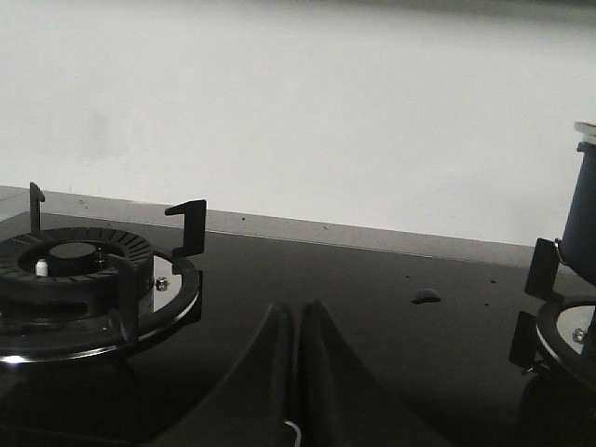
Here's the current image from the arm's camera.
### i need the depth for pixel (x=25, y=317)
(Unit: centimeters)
Roughly 29.7 centimeters.

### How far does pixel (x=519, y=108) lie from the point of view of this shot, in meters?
Roughly 0.534 meters.

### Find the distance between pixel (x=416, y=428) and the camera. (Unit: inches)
Roughly 2.6 inches.

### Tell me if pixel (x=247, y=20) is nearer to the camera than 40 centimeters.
Nope.

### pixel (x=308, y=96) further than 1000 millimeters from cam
Nope.

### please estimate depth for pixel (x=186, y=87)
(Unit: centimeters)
Roughly 56.2 centimeters.

